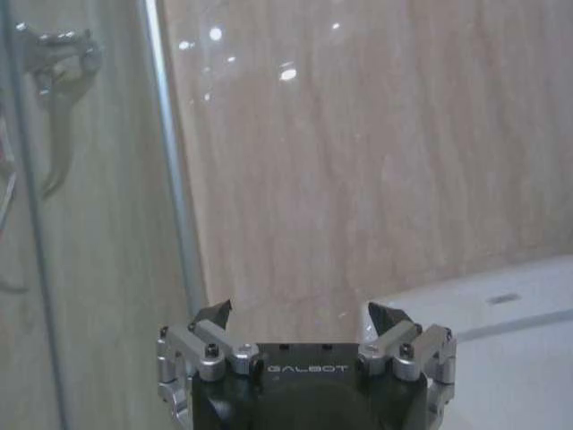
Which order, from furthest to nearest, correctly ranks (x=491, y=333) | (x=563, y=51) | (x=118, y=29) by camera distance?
(x=118, y=29) > (x=563, y=51) > (x=491, y=333)

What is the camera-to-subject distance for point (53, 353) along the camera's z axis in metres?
0.777

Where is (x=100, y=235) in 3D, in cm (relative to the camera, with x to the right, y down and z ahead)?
(-44.2, 2.0, 68.0)

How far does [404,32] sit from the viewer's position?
2.221 feet

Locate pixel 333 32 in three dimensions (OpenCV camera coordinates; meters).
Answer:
(0.112, -0.351, 0.704)

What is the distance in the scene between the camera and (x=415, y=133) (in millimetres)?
664

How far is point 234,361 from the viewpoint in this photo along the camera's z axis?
121 millimetres

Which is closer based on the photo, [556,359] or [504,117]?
[556,359]

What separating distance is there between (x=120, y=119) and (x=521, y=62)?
937 millimetres

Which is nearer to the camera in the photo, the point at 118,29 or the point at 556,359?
the point at 556,359

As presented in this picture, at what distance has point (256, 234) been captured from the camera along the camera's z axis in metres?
0.707

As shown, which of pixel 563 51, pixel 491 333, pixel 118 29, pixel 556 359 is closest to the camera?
pixel 556 359

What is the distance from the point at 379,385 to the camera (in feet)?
0.371

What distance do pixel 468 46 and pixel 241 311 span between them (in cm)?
70.4

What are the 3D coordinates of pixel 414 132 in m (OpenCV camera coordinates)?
(0.294, -0.158, 0.664)

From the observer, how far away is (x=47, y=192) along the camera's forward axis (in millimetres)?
779

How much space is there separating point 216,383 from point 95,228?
0.711 m

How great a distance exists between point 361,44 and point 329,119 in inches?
6.21

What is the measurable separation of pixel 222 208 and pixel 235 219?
0.038 metres

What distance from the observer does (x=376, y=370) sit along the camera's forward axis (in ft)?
0.389

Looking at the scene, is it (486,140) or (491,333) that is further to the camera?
(486,140)

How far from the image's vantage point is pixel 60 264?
2.536 feet

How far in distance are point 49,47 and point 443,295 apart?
881 millimetres
